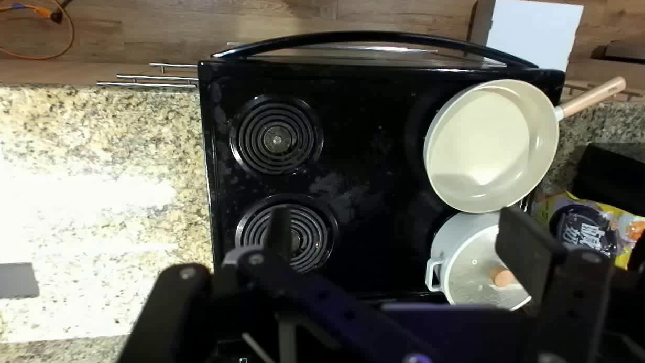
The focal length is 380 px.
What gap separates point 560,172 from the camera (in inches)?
39.12

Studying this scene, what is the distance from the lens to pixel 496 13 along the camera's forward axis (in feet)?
4.990

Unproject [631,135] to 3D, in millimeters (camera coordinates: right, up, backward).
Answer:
(792, 119, -981)

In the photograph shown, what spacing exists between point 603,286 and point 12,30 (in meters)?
1.956

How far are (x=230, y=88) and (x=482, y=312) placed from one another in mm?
688

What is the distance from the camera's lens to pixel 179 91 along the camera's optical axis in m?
0.734

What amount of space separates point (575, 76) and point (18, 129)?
6.624 ft

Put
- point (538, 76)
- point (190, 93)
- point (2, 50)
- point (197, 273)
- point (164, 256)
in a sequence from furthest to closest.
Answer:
point (2, 50) → point (164, 256) → point (538, 76) → point (190, 93) → point (197, 273)

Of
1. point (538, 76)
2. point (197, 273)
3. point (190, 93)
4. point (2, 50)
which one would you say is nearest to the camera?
point (197, 273)

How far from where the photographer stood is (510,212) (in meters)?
0.150

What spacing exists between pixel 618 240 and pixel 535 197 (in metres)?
0.226

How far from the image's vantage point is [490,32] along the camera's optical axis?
1.544 m

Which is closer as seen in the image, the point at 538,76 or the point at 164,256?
the point at 538,76

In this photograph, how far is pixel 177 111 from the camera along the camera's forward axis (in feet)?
2.453

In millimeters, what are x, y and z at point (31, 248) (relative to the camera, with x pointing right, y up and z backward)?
(-613, -141, -814)

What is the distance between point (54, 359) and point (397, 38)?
1.009 m

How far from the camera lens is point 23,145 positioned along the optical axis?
0.732m

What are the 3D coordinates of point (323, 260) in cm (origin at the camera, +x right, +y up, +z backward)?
(0.2, -18.2, -88.4)

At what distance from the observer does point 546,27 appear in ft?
5.146

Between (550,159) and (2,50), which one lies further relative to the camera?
(2,50)

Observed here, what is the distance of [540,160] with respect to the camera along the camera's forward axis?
83.9 centimetres

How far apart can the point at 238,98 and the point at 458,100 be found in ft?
1.396

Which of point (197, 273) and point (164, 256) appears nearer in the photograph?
point (197, 273)
